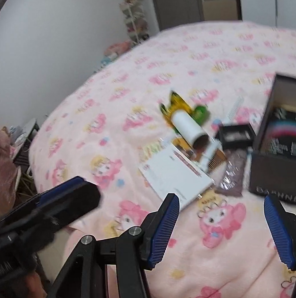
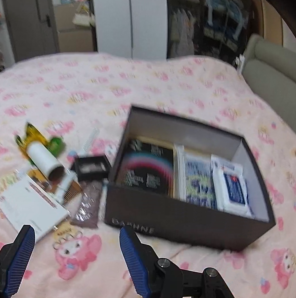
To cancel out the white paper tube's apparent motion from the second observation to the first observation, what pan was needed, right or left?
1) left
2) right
2

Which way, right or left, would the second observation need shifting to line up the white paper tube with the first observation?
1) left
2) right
2

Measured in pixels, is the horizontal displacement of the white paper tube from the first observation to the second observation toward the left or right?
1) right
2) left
2

